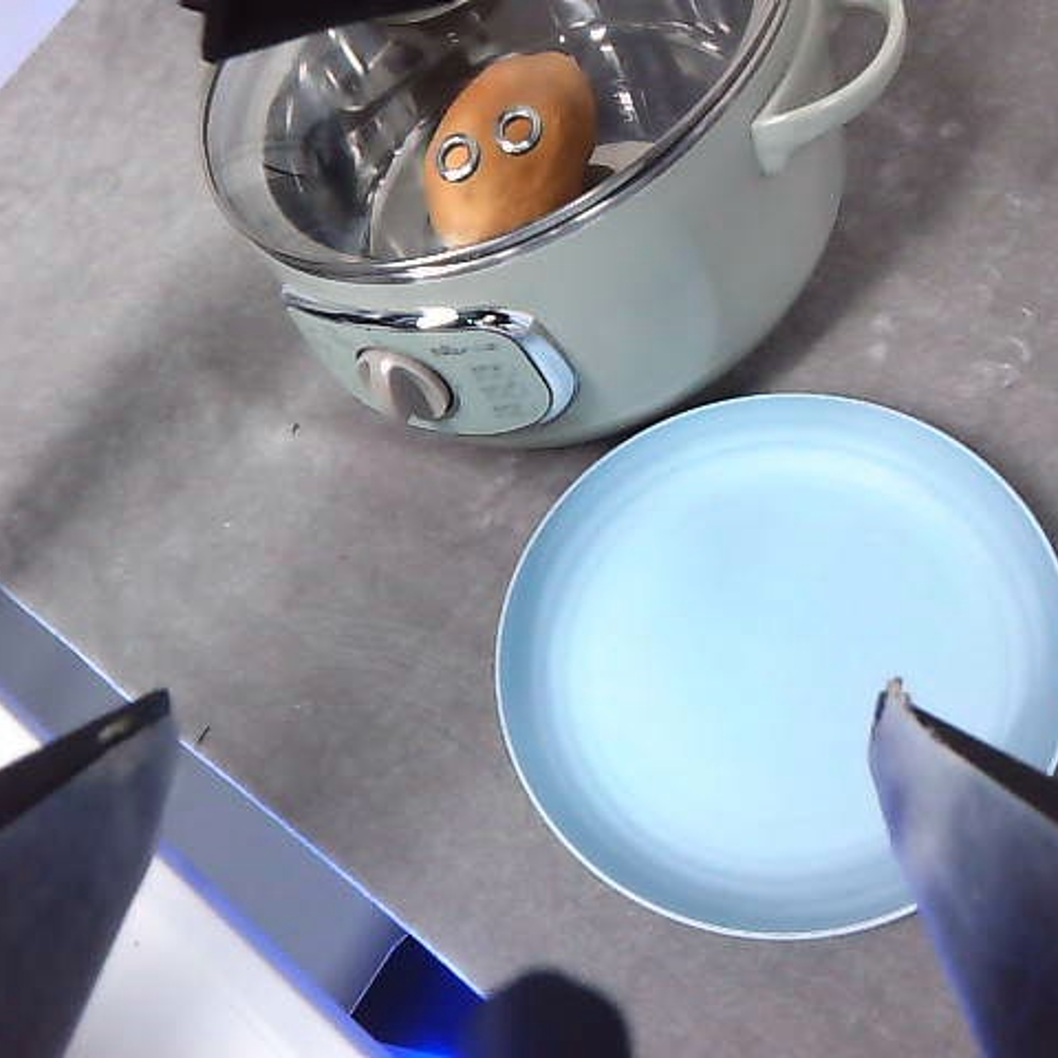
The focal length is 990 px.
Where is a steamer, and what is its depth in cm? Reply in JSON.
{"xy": [664, 265], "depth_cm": 34.4}
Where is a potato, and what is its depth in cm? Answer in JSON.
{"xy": [501, 142], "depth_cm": 38.4}
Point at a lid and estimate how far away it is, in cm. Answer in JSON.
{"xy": [316, 133], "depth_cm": 44.5}
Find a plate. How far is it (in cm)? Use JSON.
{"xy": [787, 660], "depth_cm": 36.5}
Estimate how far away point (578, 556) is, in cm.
40.8
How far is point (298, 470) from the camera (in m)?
0.498
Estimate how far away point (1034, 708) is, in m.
0.325
